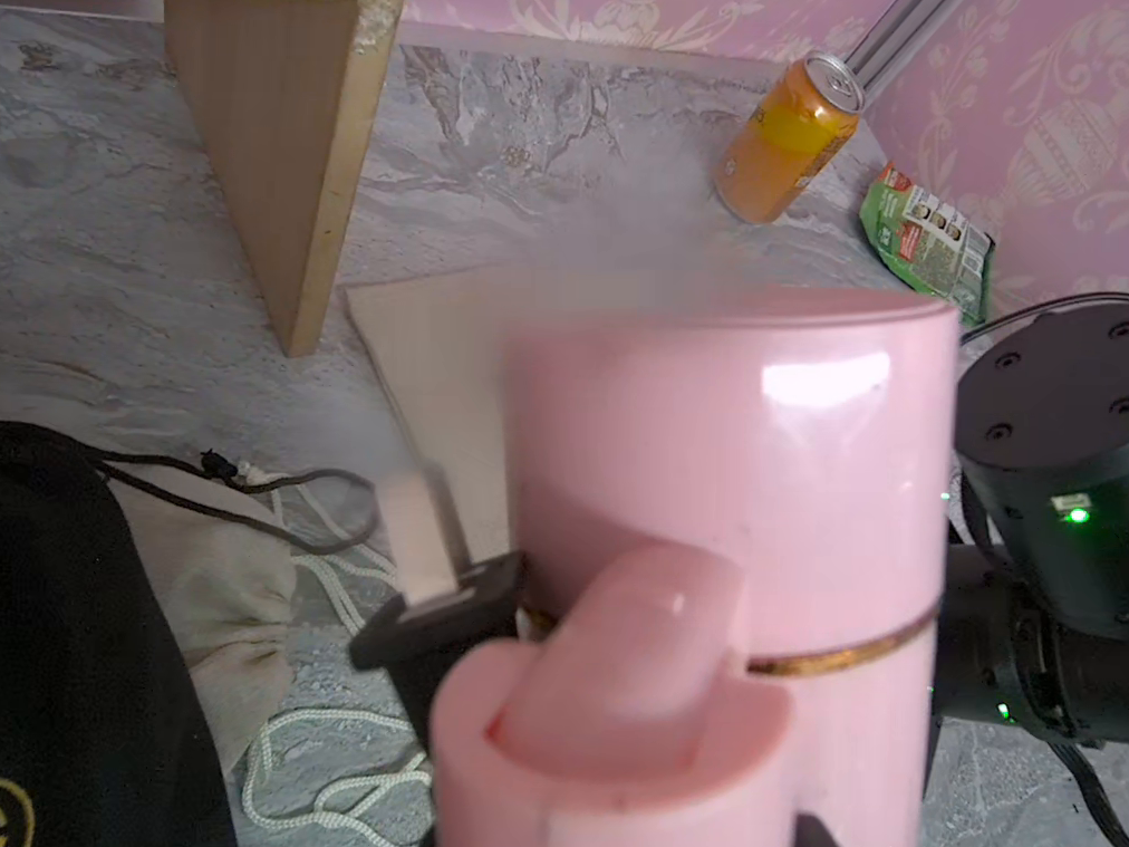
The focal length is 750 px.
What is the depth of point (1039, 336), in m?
0.208
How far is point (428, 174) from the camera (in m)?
0.476
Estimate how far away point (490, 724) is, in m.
0.066
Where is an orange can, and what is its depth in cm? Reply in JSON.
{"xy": [804, 121], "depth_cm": 52.5}
